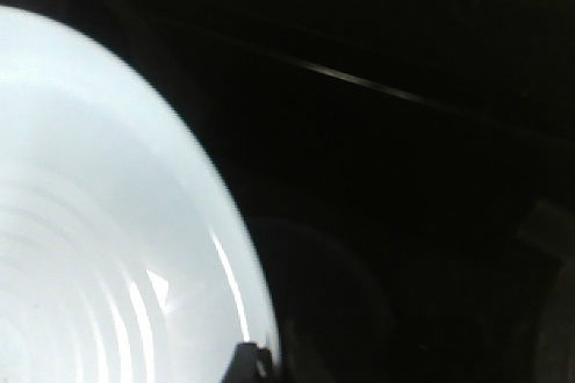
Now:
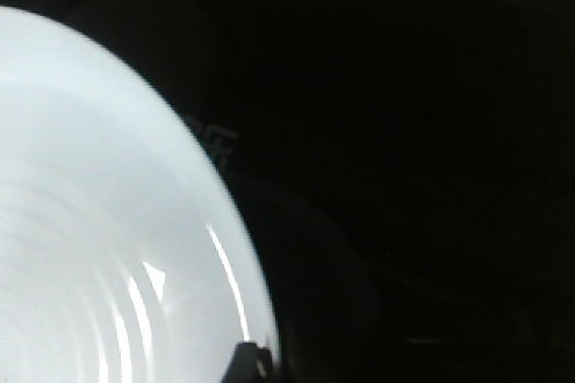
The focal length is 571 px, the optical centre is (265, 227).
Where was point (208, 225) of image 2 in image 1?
moved
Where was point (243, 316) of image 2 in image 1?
moved
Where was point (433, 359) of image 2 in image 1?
out of view
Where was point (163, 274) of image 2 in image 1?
moved
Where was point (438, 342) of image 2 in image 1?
out of view
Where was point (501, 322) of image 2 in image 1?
out of view
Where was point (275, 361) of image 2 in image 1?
on the gripper
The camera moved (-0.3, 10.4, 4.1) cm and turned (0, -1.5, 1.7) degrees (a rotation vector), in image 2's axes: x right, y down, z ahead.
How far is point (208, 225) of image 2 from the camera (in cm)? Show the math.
Match in image 1: it moved, so can't triangulate
Depth ~ 12.4 cm
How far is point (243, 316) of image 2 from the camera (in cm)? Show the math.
Match in image 1: it moved, so can't triangulate
Depth ~ 12.2 cm
